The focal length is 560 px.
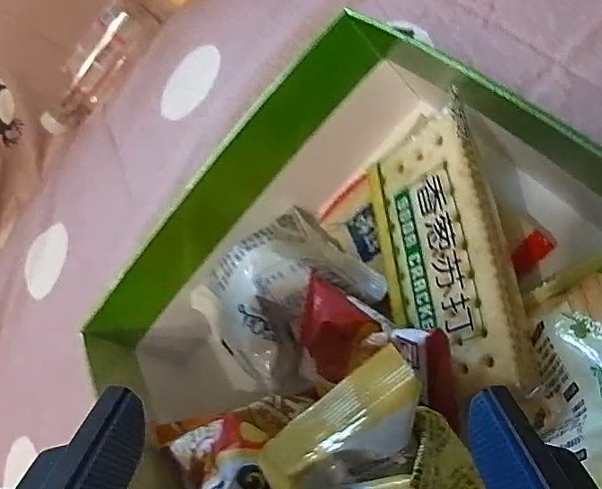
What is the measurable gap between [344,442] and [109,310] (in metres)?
0.158

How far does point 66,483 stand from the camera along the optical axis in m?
0.077

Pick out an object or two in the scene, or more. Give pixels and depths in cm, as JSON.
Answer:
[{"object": "soda cracker pack", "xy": [448, 244], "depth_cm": 18.2}]

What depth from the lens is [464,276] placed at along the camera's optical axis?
0.175 metres

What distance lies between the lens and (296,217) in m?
0.266

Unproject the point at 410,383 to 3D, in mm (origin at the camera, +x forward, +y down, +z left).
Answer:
(138, 36, -28)

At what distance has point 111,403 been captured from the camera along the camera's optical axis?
0.098 m

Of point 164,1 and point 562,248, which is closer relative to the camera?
point 562,248

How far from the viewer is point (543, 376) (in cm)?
16.0

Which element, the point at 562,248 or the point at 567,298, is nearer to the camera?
the point at 567,298

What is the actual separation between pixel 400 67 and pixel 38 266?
0.375 meters

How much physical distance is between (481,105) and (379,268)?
81 millimetres

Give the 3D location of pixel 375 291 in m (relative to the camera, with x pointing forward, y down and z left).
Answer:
(0.221, 0.019, -0.030)

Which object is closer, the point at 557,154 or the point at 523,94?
the point at 557,154

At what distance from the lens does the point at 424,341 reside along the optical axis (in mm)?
161

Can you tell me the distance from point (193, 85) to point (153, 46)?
11.6cm

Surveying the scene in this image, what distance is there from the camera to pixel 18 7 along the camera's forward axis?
0.501 metres

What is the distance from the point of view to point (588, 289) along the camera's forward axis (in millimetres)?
163
